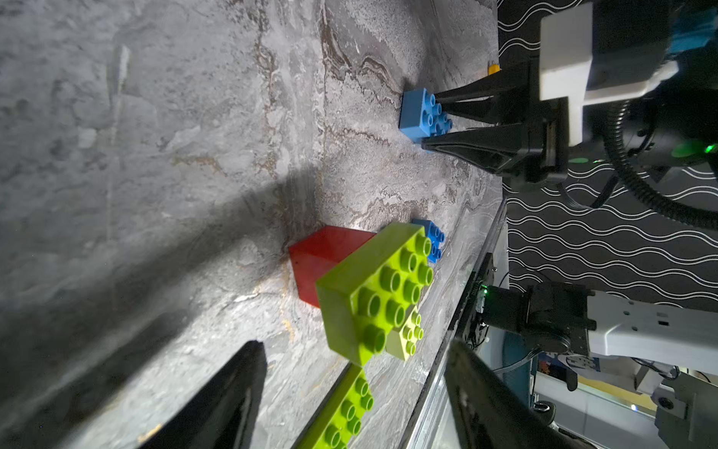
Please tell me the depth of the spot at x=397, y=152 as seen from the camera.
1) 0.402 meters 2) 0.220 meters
2)
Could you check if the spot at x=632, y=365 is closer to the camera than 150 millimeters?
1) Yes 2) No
2)
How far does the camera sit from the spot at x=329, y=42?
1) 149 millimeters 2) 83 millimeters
1)
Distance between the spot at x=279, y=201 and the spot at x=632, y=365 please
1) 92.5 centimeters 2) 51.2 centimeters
2)
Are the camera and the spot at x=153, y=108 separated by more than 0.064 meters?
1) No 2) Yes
2)
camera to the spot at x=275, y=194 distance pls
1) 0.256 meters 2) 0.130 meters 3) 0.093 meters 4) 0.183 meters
2)
